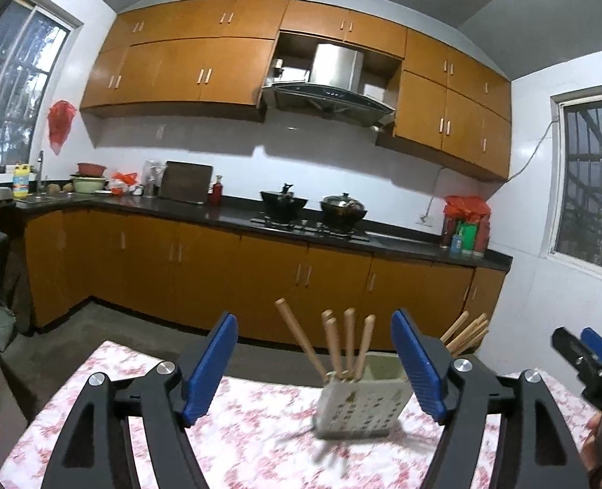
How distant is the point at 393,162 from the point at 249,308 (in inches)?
60.95

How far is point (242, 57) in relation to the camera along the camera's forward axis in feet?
4.588

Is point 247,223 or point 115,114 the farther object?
point 115,114

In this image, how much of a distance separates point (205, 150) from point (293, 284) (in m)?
1.257

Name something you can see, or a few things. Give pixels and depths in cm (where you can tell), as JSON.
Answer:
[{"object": "white perforated utensil holder", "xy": [360, 399], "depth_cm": 30.7}, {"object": "dark counter", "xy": [231, 208]}]

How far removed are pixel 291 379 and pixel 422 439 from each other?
1.138m

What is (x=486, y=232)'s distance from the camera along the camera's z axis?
1.809 meters

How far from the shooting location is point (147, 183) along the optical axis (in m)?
1.781

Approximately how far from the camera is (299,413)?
0.383 metres

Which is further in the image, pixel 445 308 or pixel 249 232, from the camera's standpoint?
pixel 445 308

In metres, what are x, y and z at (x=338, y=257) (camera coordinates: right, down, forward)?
(0.215, 0.074, 1.477)

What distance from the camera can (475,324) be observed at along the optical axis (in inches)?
10.41

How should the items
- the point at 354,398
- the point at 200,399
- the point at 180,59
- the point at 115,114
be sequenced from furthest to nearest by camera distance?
the point at 115,114
the point at 180,59
the point at 354,398
the point at 200,399

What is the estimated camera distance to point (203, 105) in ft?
5.014

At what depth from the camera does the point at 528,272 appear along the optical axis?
4.380ft

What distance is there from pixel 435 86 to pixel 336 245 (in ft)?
4.643

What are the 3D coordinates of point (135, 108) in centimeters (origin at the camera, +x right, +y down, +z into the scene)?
(-131.9, -106.8, 154.8)

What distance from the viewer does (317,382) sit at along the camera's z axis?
53.06 inches
